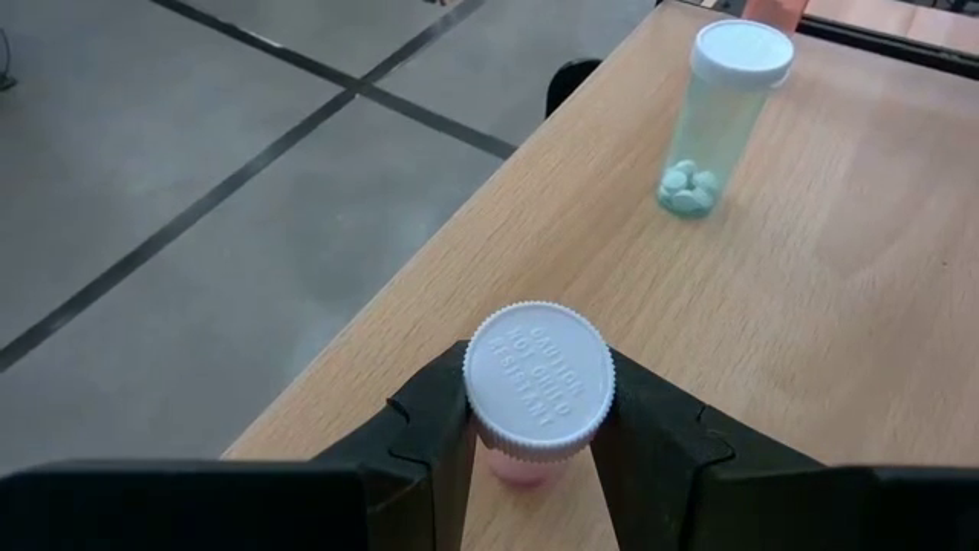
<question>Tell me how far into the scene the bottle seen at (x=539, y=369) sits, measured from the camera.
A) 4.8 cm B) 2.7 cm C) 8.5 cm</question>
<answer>C</answer>
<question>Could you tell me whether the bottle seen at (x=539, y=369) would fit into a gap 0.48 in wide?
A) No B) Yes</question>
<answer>A</answer>
